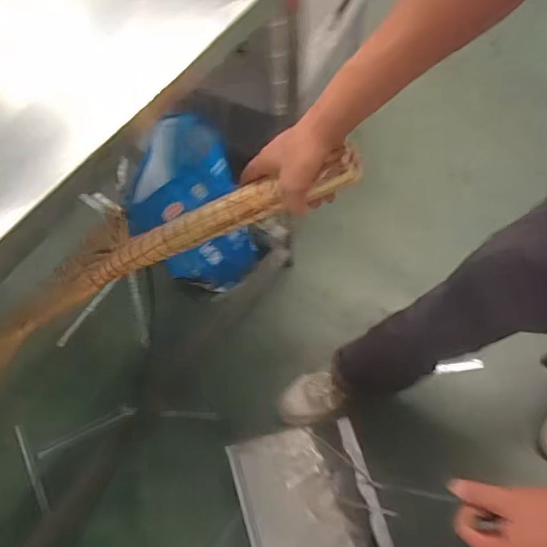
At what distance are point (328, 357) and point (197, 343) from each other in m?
0.306

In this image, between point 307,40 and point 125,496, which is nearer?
point 307,40

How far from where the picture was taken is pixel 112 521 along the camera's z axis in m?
1.041

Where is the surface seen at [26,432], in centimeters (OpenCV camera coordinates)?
(-54.5, 35.2, 108.8)

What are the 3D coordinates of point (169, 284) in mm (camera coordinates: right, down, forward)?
(-257, 29, 1220)

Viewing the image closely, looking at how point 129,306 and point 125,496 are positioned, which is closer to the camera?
point 125,496

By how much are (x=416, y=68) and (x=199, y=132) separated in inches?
24.61

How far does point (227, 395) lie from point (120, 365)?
24.9 cm

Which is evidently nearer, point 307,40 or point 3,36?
point 307,40

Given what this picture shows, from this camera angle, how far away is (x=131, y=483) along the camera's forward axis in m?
1.072

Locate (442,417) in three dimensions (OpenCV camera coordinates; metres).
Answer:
(0.385, 0.329, 1.084)

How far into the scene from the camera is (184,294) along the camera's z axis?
1.217 metres

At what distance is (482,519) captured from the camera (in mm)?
425

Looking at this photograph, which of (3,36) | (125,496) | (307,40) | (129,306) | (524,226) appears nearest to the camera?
(524,226)

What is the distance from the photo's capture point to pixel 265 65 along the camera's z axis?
909mm

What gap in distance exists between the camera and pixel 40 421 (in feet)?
3.539

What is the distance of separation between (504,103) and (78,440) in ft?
4.350

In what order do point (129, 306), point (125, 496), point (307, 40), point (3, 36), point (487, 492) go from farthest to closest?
1. point (3, 36)
2. point (129, 306)
3. point (125, 496)
4. point (307, 40)
5. point (487, 492)

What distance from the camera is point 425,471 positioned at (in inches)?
40.32

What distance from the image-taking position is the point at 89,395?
3.589ft

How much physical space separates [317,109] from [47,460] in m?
0.995

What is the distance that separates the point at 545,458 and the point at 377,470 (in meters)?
0.381

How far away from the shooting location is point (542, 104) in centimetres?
125.0
